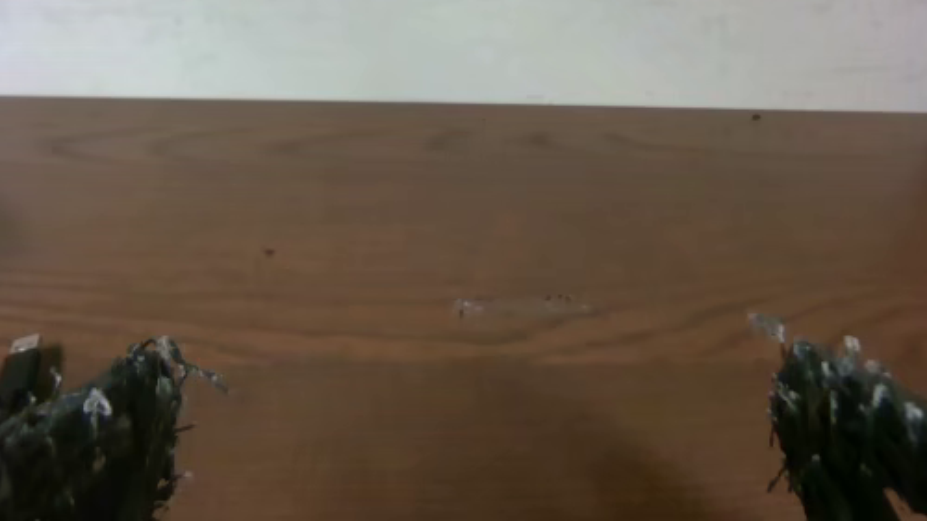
Q1. Does the black USB plug seen at column 15, row 388 appear on the left or right relative to the tool tip?
1) left 2) right
A1. 1

Q2. Along the approach vector, what's the offset from the TCP to the black USB plug seen at column 15, row 388?
1) 140 millimetres 2) 66 millimetres
A2. 1

